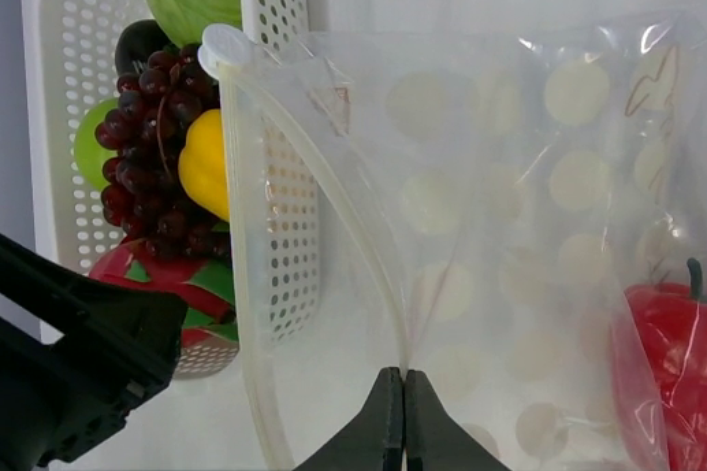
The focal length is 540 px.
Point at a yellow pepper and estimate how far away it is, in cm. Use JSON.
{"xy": [203, 156], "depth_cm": 35.1}
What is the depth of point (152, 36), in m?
0.39
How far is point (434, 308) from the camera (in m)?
0.32
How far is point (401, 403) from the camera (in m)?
0.12
